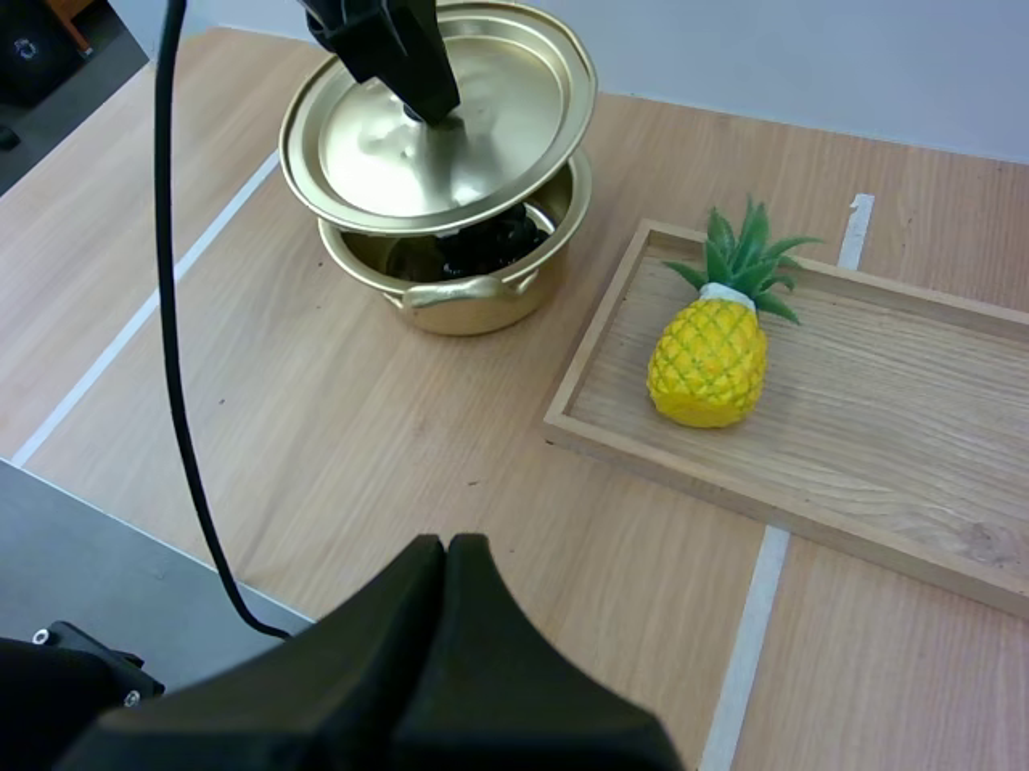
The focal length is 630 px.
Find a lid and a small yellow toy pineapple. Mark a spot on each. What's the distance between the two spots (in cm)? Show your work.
Lid: at (380, 172), depth: about 32.5 cm
Small yellow toy pineapple: at (705, 376), depth: about 30.1 cm
Difference across the image: about 19.5 cm
Depth difference = 32.5 - 30.1 = 2.4 cm
Distance = sqrt(difference across the image^2 + depth difference^2) = sqrt(19.5^2 + 2.4^2) = 19.6 cm
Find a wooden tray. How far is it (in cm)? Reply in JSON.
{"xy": [880, 448], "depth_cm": 32.8}
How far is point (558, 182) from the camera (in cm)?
37.9
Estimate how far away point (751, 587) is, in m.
0.31
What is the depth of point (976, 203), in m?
0.41
